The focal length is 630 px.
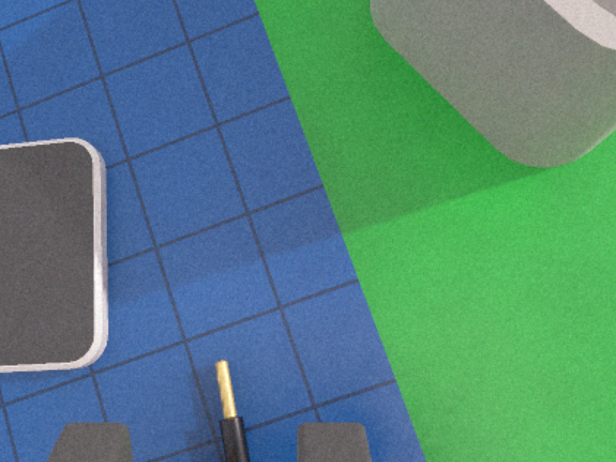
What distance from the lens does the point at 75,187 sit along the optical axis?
0.671 feet

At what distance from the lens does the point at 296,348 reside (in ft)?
0.646

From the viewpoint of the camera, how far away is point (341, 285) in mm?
200

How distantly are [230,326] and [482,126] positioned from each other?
101mm

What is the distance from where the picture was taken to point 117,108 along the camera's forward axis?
0.717ft

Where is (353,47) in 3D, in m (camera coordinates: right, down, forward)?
(0.015, -0.061, 0.219)

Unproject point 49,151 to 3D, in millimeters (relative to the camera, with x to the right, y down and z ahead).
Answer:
(-87, -27, 208)

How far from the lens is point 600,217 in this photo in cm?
20.1

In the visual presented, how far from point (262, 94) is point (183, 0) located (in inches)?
1.82

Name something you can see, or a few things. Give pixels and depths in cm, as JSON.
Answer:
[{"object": "plug", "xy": [233, 436], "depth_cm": 18.5}]

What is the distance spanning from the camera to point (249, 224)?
0.207m

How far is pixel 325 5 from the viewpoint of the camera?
0.730ft

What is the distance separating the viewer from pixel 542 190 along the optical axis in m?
0.204
